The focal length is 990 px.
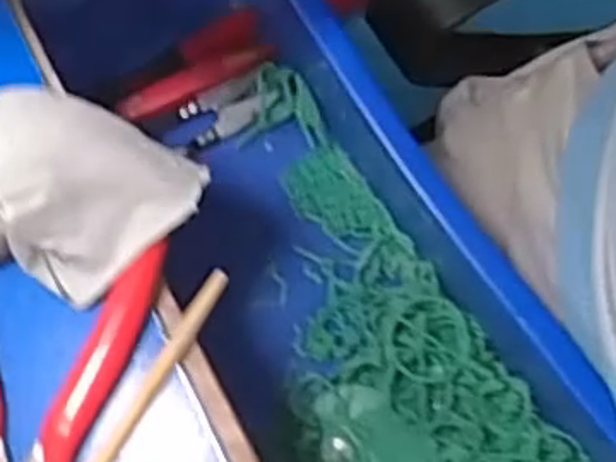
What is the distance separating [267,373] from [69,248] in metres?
0.17

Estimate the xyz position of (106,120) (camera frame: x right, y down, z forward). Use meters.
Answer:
(-0.063, -0.035, 0.304)

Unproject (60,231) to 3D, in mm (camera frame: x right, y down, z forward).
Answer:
(-76, 0, 298)

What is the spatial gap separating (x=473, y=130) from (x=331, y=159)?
0.335 ft

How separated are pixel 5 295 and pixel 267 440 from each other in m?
0.16

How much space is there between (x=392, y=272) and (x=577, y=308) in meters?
0.08

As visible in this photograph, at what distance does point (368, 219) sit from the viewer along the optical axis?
462mm

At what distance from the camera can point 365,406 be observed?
43.8 cm

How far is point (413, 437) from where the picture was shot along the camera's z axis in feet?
1.42

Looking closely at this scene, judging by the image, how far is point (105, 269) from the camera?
30.5 cm

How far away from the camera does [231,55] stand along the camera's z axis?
471mm

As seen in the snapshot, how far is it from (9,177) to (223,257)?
19.5 centimetres

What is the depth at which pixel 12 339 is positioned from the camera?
0.31m

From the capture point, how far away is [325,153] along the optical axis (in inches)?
18.68

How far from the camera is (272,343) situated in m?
0.45

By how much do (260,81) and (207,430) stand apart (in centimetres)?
21.4

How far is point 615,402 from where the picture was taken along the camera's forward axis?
392 millimetres

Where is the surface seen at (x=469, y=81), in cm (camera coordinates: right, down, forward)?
(9.4, -8.9, 60.4)
